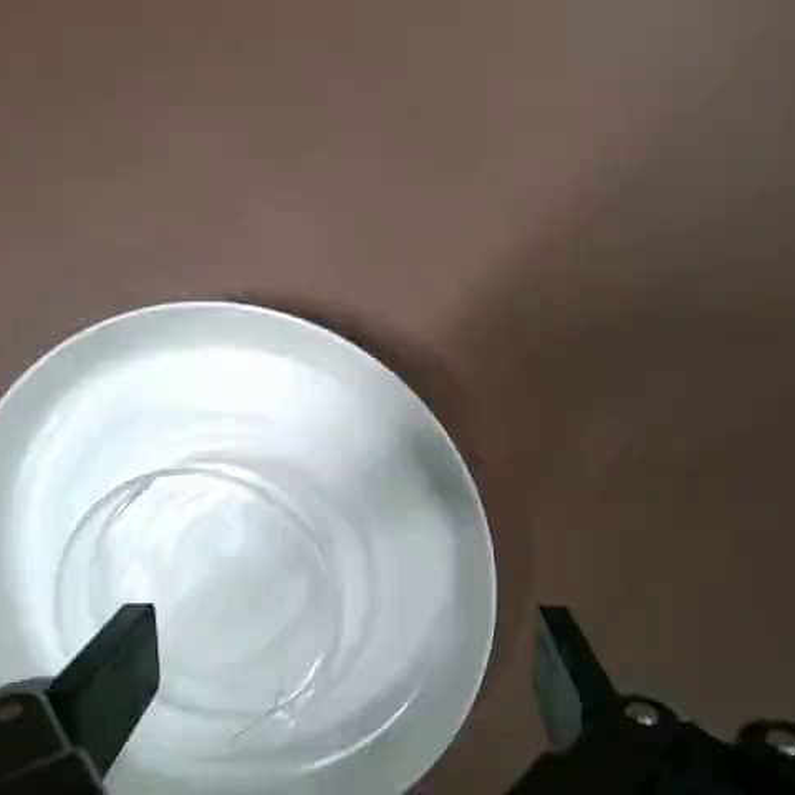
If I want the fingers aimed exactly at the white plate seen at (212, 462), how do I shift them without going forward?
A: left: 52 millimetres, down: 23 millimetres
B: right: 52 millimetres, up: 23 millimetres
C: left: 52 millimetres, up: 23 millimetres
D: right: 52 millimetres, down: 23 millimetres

C

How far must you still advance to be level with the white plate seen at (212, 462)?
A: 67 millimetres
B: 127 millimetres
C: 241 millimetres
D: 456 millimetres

A

